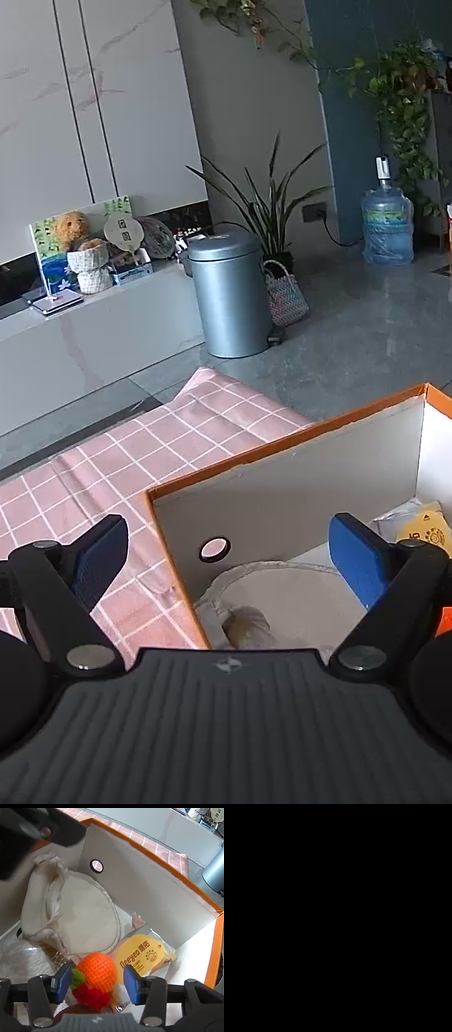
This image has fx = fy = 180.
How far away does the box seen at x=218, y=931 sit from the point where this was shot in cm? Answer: 19.1 centimetres
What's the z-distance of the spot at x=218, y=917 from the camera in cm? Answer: 21.0 centimetres
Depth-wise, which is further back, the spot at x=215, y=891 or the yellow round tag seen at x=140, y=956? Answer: the spot at x=215, y=891
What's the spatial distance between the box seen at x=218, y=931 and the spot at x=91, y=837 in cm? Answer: 19.9 centimetres
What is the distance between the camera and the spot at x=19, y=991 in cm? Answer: 7.9 centimetres
